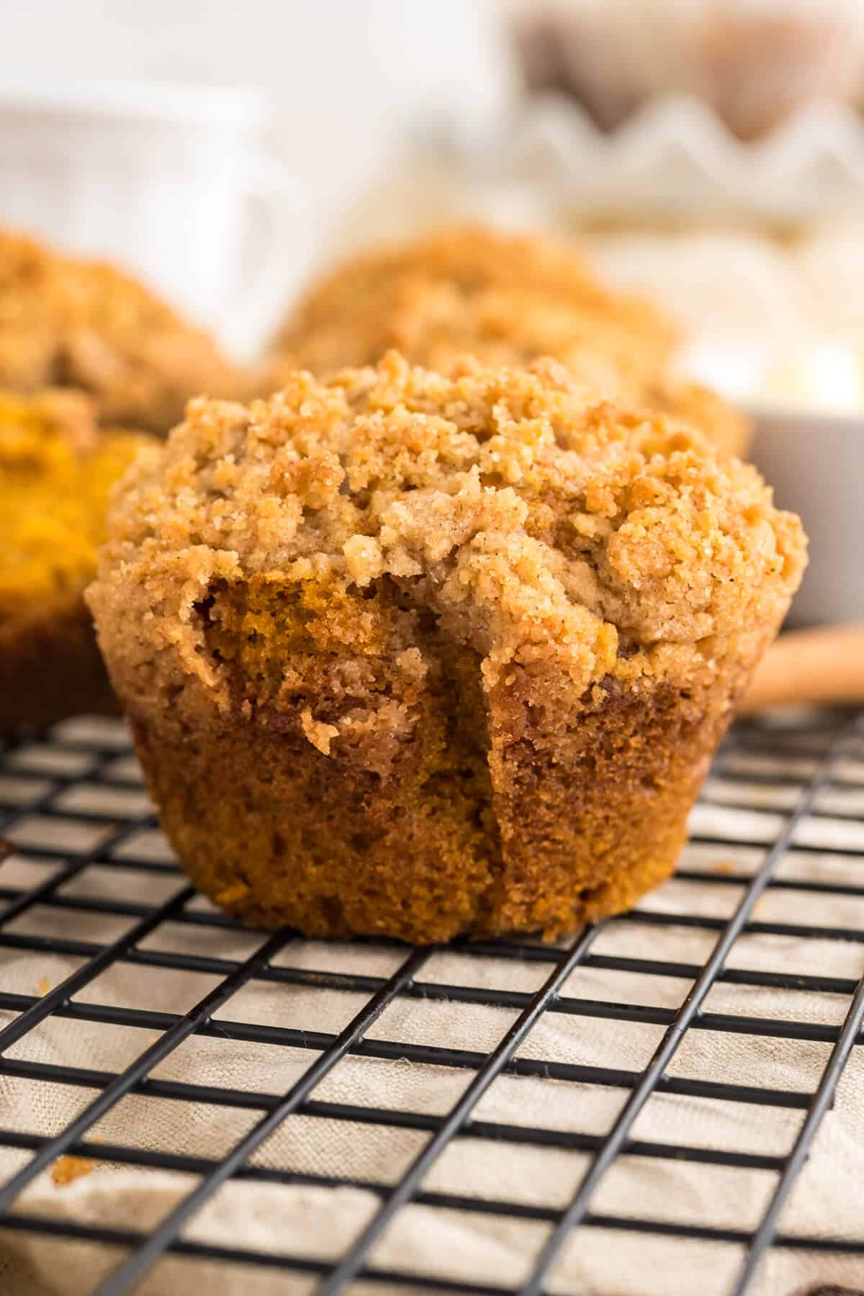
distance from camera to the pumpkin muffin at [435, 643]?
That's 23.9 centimetres.
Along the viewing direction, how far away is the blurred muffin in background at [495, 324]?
That's 33.9 centimetres.
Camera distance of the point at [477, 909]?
Looks like 25.1 centimetres.
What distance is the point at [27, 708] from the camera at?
The depth is 30.8 centimetres.
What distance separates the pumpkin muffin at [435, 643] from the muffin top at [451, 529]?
roughly 1.3 centimetres
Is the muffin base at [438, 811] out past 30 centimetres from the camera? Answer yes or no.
no
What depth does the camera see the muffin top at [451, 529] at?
About 23.3 centimetres.
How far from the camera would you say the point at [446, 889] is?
I'd say 24.9 centimetres.
